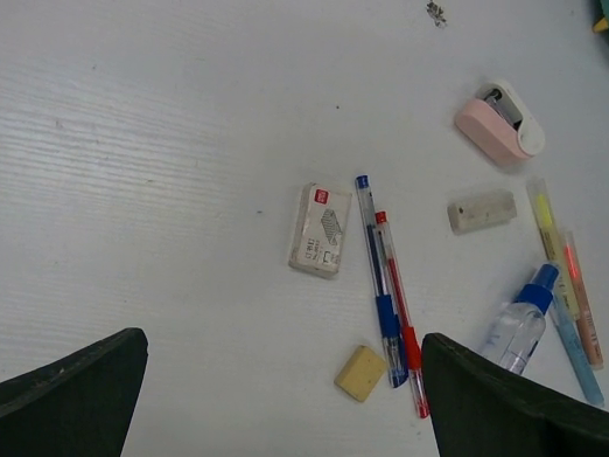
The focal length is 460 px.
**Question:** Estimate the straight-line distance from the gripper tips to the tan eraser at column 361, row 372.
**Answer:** Roughly 16.7 cm.

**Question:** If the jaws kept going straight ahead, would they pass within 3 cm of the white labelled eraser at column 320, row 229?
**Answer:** Nope.

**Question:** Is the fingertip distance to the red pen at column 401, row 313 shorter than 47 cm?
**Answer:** Yep.

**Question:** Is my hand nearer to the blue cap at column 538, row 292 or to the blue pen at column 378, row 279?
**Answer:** The blue pen.

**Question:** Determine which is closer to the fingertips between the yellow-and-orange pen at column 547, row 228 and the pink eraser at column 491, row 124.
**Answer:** The pink eraser.

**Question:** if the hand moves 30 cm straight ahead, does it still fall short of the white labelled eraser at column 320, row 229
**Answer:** Nope.

